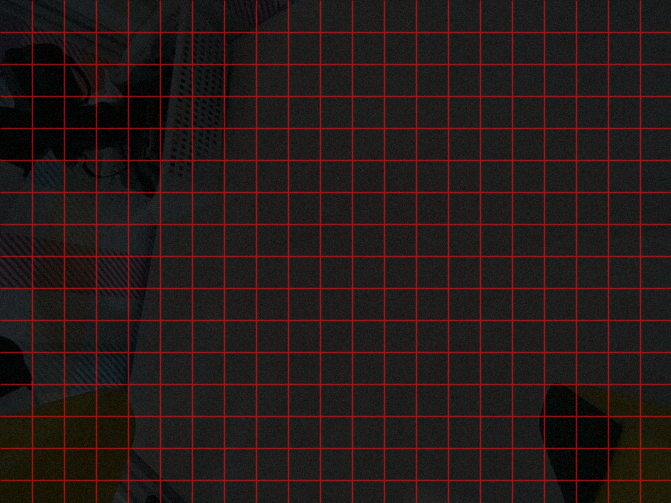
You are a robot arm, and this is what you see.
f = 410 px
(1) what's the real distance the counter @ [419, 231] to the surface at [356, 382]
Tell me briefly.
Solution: Roughly 15.2 centimetres.
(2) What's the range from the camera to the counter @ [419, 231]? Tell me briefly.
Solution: About 36.6 centimetres from the camera.
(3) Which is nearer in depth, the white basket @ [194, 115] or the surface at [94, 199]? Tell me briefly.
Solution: The white basket @ [194, 115] is nearer the lens.
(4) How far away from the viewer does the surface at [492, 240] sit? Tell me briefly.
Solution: 31.8 centimetres.
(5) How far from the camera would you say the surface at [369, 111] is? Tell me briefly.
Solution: It's about 43.4 centimetres away.
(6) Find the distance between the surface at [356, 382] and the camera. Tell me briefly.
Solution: Roughly 38.4 centimetres from the viewpoint.
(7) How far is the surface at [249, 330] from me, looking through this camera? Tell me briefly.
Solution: That's 51.5 centimetres.
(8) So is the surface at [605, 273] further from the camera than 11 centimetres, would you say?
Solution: Yes
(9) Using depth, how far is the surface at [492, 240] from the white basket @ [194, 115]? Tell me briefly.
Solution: ~45.3 centimetres
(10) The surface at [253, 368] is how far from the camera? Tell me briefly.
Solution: Roughly 49.7 centimetres from the viewpoint.
